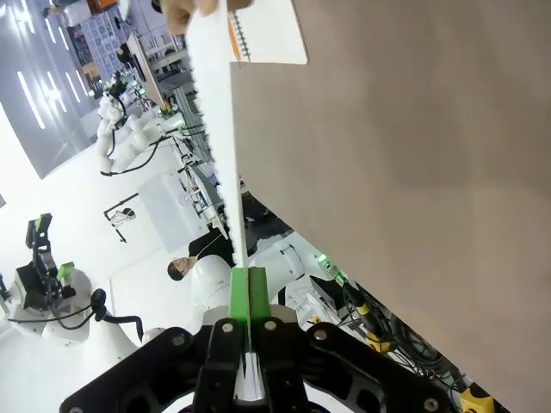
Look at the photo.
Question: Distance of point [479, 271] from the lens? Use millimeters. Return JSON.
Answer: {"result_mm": 236}

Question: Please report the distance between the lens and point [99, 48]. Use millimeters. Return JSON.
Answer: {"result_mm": 4581}

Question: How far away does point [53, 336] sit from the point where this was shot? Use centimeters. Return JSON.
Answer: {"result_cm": 47.1}

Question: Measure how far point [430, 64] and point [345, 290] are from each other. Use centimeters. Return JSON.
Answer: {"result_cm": 70.1}

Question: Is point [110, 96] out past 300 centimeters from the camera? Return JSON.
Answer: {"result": false}

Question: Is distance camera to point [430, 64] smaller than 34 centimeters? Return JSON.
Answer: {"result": true}

